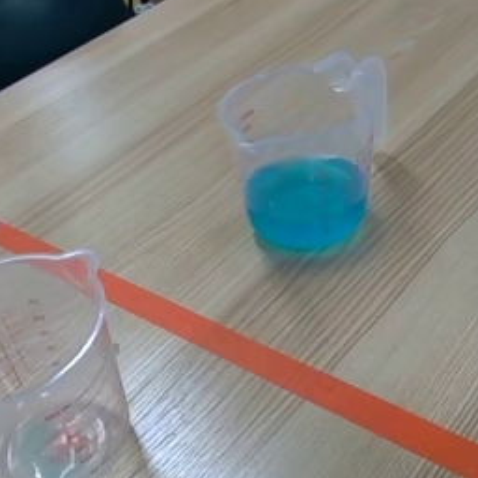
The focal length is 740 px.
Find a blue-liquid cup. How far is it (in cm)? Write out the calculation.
Location: (292, 116)
Edge pixels: (295, 68), (342, 239)
Size in the image = √((342 - 295)² + (239 - 68)²) = 177 px
Actual size ≈ 11.1 cm
Distance from the camera = focal length · actual size / size in the image = 740 · 11.1 / 177 = 46.4 cm
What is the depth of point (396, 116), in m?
0.560
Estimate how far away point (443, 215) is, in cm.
45.9
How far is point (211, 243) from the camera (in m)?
0.477
